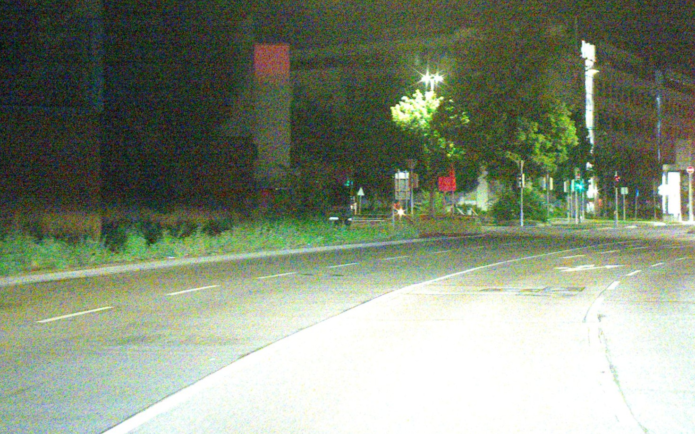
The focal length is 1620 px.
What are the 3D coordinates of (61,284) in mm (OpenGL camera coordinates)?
(-4940, -1159, -28000)

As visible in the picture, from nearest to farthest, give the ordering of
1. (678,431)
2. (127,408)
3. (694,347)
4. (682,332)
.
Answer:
(678,431), (127,408), (694,347), (682,332)

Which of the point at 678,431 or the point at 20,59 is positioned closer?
the point at 678,431

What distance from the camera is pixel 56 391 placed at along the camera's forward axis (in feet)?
42.2

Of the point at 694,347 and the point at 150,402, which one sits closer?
the point at 150,402

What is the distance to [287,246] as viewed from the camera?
47024 mm

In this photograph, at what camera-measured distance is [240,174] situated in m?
70.4

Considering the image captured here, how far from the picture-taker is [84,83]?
49.2 m

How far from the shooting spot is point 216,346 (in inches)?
667

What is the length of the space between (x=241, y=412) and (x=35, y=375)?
9.36 feet

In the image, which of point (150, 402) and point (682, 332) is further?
point (682, 332)

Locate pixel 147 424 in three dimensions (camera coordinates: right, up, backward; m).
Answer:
(-1.36, -1.41, -11.04)

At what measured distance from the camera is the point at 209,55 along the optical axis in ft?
188

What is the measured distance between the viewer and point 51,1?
3668 cm

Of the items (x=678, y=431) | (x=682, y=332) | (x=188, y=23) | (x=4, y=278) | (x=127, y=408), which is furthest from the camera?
(x=188, y=23)

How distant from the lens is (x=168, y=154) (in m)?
58.1

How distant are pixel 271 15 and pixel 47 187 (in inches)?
607

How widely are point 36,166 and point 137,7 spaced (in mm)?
10383

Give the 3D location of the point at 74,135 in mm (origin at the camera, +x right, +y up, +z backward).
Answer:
(-8226, 2436, -48828)

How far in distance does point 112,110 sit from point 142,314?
94.5 feet

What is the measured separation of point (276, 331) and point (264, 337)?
2.36ft

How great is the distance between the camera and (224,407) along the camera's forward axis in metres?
12.0

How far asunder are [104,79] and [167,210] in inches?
746
